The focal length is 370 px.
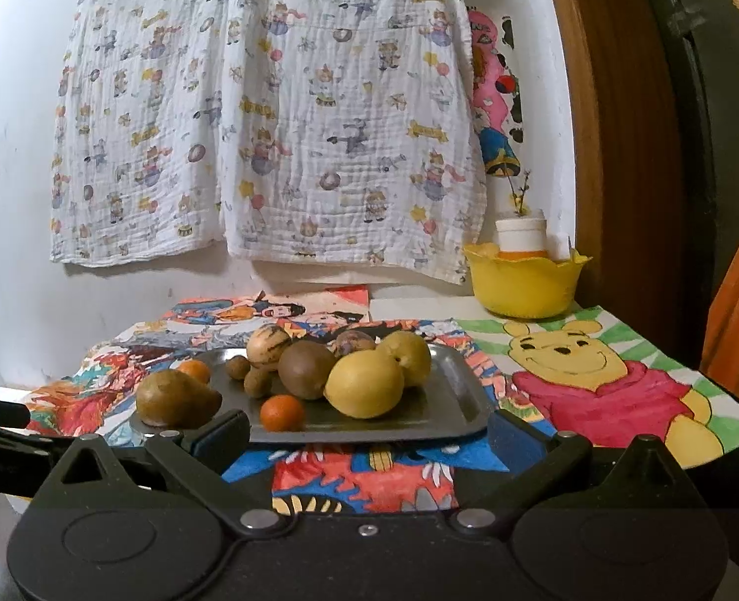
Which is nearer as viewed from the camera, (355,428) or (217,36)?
(355,428)

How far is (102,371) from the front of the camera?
368 millimetres

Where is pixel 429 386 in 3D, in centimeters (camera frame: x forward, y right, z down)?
(34.2, 5.7, 8.1)

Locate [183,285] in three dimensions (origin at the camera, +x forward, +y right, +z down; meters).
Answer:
(0.695, -0.382, -0.034)

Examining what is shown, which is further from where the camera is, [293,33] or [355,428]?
[293,33]

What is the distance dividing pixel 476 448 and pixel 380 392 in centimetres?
8.4

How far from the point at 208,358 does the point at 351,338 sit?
187 millimetres

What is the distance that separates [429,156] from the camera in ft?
1.98

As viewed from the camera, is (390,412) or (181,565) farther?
(390,412)

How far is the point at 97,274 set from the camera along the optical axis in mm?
688

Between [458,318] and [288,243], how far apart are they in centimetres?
31.5

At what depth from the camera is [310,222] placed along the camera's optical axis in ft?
2.09

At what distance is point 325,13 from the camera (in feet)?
1.78

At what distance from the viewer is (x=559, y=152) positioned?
2.019 ft

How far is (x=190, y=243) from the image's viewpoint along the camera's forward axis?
63.3cm

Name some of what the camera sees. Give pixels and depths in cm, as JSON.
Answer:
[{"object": "metal tray", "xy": [458, 403], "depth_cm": 30.3}, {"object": "printed cloth", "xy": [266, 131], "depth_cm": 58.9}, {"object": "yellow bowl", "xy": [527, 284], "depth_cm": 49.1}, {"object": "kiwi", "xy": [308, 369], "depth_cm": 31.5}, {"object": "brown pear", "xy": [177, 398], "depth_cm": 25.2}, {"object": "yellow lemon", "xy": [365, 388], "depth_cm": 27.5}]

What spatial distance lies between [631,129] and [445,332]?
49.2 cm

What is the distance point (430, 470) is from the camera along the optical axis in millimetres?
222
